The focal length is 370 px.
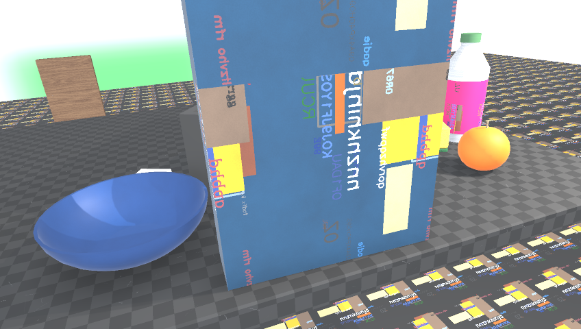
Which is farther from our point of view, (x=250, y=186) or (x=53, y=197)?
(x=53, y=197)

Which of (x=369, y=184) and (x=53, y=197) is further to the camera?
(x=53, y=197)

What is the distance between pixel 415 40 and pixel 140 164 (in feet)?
1.578

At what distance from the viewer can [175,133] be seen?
29.83 inches

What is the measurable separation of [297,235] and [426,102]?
0.162m

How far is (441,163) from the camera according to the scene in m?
0.558

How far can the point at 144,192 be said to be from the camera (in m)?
0.459

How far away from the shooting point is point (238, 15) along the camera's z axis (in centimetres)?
24.8

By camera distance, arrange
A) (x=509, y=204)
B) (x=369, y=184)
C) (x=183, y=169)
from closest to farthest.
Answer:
(x=369, y=184) < (x=509, y=204) < (x=183, y=169)

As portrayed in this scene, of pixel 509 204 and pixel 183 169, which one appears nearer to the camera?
pixel 509 204

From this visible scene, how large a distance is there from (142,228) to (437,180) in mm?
384

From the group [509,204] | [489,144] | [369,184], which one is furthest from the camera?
[489,144]

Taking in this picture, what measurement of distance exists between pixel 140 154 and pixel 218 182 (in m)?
0.424

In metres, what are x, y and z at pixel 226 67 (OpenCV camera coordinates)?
(-0.045, -0.068, 0.258)

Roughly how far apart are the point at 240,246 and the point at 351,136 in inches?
5.25

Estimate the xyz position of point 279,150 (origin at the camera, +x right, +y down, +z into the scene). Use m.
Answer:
(-0.008, -0.011, 0.294)

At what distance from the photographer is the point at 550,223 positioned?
0.426 metres

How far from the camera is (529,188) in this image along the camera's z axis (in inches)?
18.63

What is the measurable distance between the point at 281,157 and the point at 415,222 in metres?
0.163

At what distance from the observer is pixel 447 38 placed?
0.303 m

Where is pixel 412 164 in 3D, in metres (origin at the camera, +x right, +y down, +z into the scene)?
(0.112, 0.000, 0.341)

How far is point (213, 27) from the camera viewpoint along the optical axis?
24.6cm

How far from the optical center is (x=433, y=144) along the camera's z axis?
33.9 centimetres
